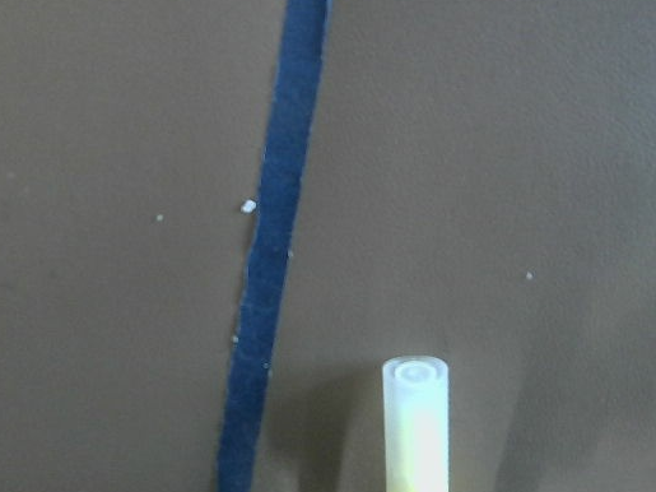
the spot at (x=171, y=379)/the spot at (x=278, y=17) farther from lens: spot at (x=171, y=379)
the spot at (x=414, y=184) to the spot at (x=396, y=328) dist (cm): 3.7
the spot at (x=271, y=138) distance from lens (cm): 13.8
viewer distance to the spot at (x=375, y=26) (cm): 13.0
